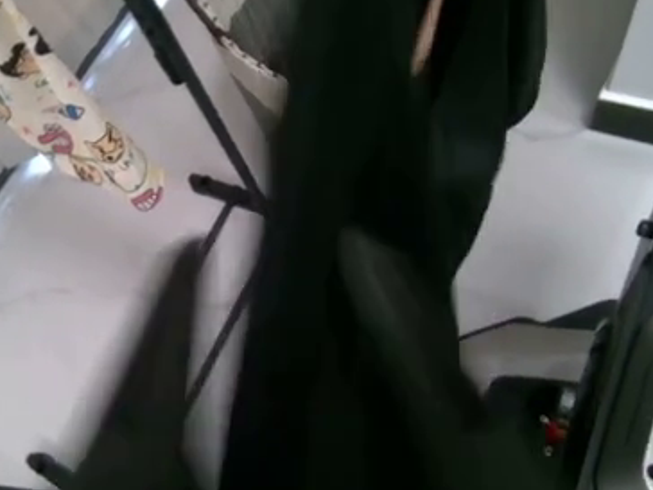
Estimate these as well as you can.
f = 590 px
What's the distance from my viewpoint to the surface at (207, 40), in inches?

63.9 in

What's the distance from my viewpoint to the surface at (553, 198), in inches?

48.1 in

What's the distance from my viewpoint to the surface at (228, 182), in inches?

54.4 in

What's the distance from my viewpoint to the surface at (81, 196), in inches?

57.4 in

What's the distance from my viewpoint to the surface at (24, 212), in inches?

57.9 in

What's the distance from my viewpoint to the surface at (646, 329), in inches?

12.9 in

